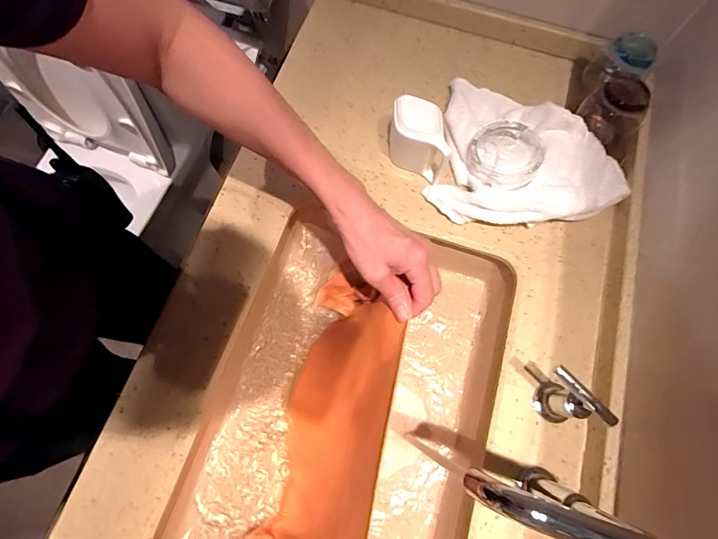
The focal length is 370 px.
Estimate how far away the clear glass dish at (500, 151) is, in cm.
53.9
